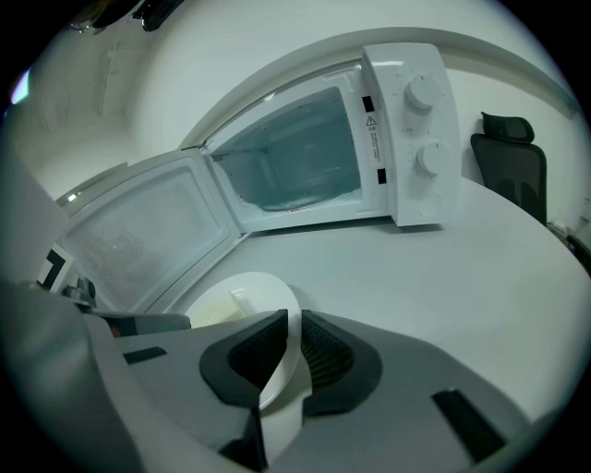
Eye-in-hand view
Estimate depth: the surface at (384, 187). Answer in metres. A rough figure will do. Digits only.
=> 0.18
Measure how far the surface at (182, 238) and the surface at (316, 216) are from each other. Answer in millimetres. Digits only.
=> 265
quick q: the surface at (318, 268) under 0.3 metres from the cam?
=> Yes.
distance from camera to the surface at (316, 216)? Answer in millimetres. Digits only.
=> 255
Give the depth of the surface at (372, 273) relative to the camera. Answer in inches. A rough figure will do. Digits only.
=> 6
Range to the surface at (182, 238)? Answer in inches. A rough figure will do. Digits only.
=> 9
